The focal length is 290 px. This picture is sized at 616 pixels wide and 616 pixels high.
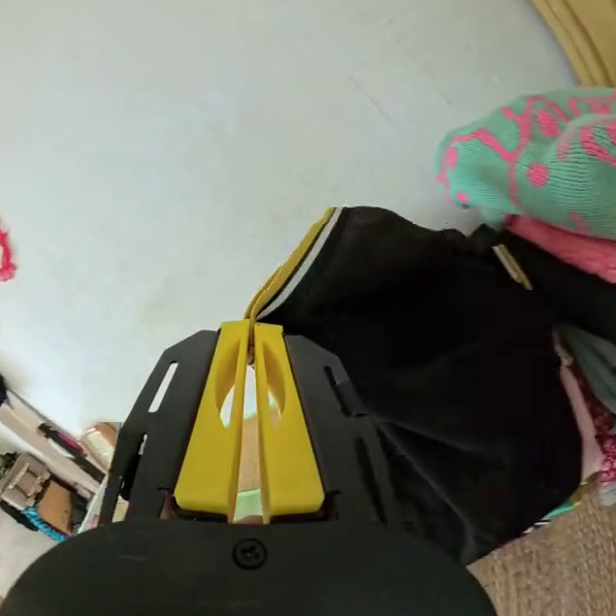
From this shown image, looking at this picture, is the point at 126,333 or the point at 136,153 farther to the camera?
the point at 126,333

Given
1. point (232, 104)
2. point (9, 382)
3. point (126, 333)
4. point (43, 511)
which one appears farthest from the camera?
point (43, 511)

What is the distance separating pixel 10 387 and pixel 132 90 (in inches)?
85.87

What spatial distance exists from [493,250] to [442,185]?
30.7 centimetres

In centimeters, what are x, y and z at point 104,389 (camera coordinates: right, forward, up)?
(-100.9, 117.1, -40.7)

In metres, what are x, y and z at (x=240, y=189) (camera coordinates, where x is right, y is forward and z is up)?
(-0.160, 0.692, 0.304)

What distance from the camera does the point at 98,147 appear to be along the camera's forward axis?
23.52 inches

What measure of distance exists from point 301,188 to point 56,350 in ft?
4.429

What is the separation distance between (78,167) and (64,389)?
1297mm

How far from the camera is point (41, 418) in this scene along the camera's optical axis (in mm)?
1471

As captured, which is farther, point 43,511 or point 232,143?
point 43,511

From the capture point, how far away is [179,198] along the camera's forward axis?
0.699 metres

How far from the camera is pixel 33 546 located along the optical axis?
174.8 centimetres

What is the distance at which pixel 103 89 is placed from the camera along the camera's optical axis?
0.502 meters

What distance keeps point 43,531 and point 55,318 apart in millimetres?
3420

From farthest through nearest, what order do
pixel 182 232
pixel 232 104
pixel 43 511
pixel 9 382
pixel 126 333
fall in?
pixel 43 511 > pixel 9 382 > pixel 126 333 > pixel 182 232 > pixel 232 104

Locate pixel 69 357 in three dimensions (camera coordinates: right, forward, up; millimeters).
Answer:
(-1138, 1063, -228)

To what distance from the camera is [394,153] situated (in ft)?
2.099

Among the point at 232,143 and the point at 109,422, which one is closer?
the point at 232,143

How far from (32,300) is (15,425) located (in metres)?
2.467

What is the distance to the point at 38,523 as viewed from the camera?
1.758m

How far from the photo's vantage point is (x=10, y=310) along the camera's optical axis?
2.987 ft

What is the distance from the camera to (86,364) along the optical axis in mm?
1082
